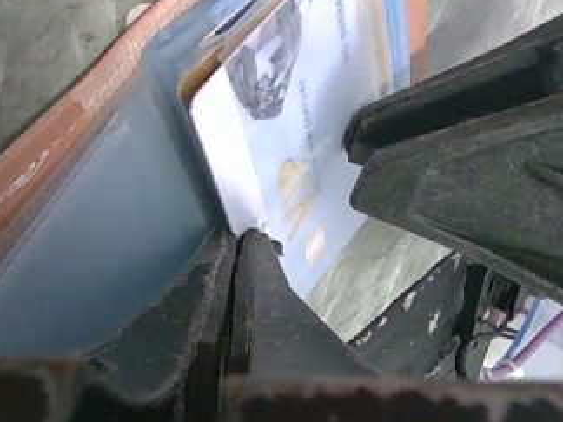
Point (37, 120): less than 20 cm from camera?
Yes.
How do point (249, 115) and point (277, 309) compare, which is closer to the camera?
Point (277, 309), I think.
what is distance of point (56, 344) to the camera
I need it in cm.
I'd estimate 13.0 cm.
